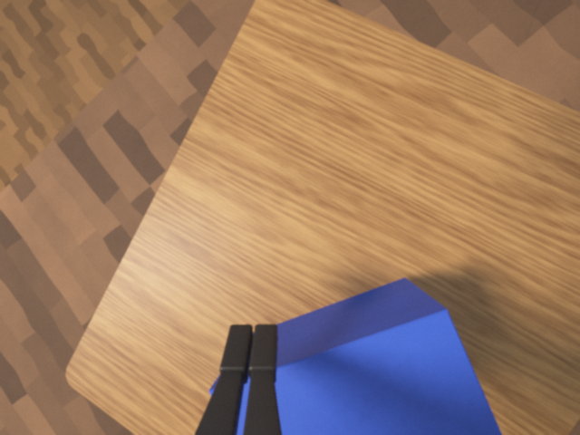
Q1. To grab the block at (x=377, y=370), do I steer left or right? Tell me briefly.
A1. Going by the photo, right.

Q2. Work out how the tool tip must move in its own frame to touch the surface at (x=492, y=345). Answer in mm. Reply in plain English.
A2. 136 millimetres to the right, 40 millimetres down and 22 millimetres forward from the fingertips.

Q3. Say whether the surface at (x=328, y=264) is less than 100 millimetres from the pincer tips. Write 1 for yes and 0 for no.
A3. 1

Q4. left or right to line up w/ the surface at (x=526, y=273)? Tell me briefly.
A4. Should be right.

